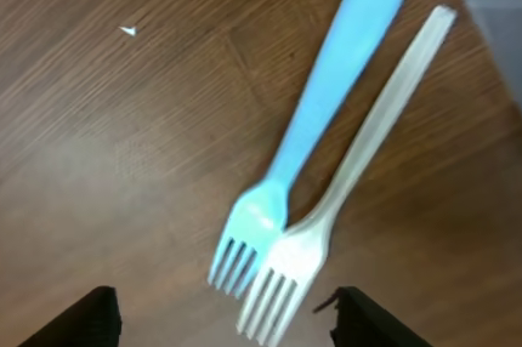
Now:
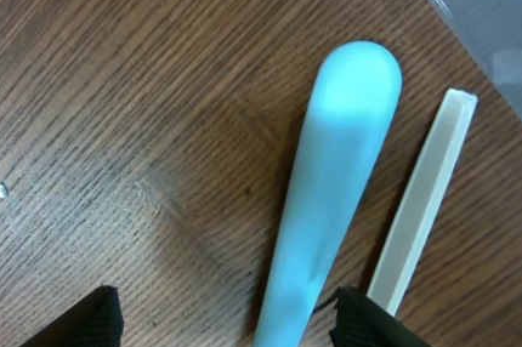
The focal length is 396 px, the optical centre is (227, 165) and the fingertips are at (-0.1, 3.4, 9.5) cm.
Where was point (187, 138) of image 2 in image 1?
[259, 14]
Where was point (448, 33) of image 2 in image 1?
out of view
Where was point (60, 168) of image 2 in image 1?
[173, 21]
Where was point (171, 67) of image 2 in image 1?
out of view
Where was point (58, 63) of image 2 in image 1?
out of view
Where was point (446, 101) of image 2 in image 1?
[433, 14]
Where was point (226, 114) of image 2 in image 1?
[287, 2]
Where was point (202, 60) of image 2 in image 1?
out of view
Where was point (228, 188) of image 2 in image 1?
[279, 51]
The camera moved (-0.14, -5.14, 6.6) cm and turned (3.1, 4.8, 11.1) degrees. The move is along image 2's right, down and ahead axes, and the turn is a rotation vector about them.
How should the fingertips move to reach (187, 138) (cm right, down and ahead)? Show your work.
In image 1: (259, 14)
Lens distortion: small
Without the rotation = (259, 14) rotated by (-3.1, -4.8, -11.1) degrees = (199, 38)
Parallax in y = 38 - 138 = -100 px
Pixels from centre = 38 - 165 = -127 px
Depth = (focal length × move down - pixels from centre × move ahead) / parallax = (396 × (-5.14) - (-127) × 6.6) / (-100) = (-2035.44 - (-838.2)) / (-100) = -1197.24 / (-100) = 12.0 cm
Right of the camera = (x - centre x) × depth / focal length = (187 - 227) × 12.0 / 396 = -1.2 cm
Down from the camera = (y - centre y) × depth / focal length = (138 - 165) × 12.0 / 396 = -0.8 cm
Offset = (right, down, depth) - fingertips = (-1.2, -0.8, 12.0) - (-0.1, 3.4, 9.5) = (-1.1, -4.2, 2.5) cm
Between the fingers? no
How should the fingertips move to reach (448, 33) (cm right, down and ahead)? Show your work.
In image 1: out of view, so can't triangulate
Depth by eye ≈ 10.7 cm
Right of the camera = (x - centre x) × depth / focal length = (448 - 227) × 10.7 / 396 = 6.0 cm
Down from the camera = (y - centre y) × depth / focal length = (33 - 165) × 10.7 / 396 = -3.6 cm
Offset = (right, down, depth) - fingertips = (6.0, -3.6, 10.7) - (-0.1, 3.4, 9.5) = (6.1, -7.0, 1.2) cm
Between the fingers? no
